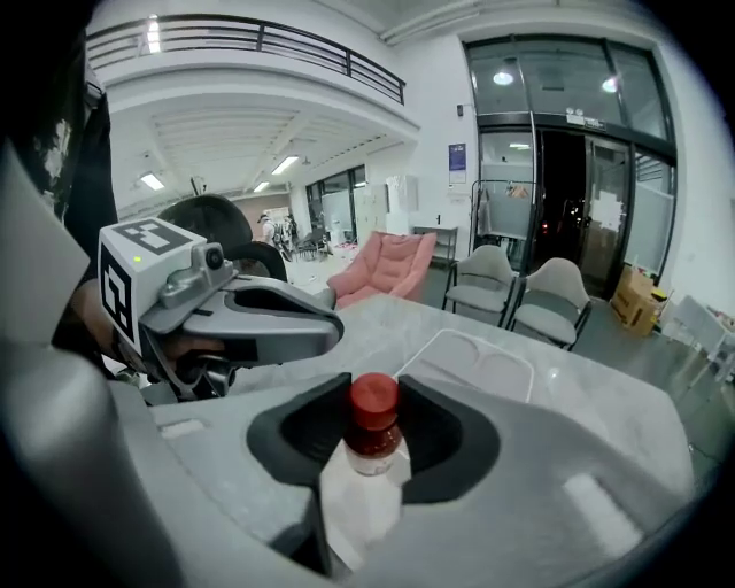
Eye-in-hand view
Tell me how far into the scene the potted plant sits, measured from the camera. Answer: not visible
